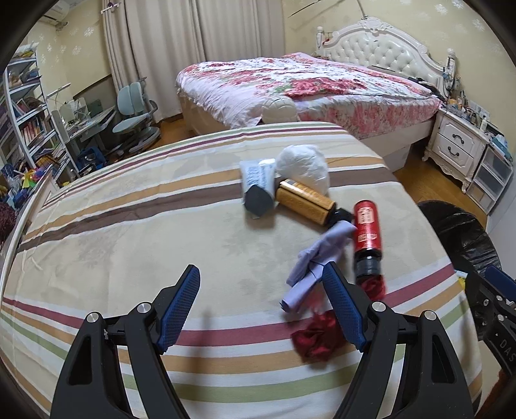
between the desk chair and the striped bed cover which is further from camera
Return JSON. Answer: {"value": "desk chair"}
